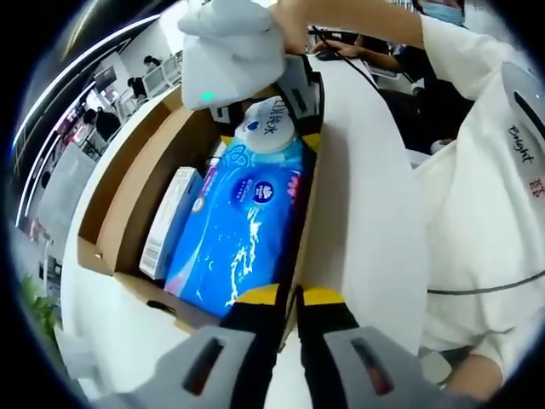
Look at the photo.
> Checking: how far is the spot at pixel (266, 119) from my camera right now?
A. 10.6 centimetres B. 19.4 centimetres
B
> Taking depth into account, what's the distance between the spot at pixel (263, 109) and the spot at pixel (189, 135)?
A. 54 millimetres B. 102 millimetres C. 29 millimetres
B
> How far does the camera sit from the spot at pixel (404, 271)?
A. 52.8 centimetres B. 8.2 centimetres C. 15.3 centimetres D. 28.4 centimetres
C
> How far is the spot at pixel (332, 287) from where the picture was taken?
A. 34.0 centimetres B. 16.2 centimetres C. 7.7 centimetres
B
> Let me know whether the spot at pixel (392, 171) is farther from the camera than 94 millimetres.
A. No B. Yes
B
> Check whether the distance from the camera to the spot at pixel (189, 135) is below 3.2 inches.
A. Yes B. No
B
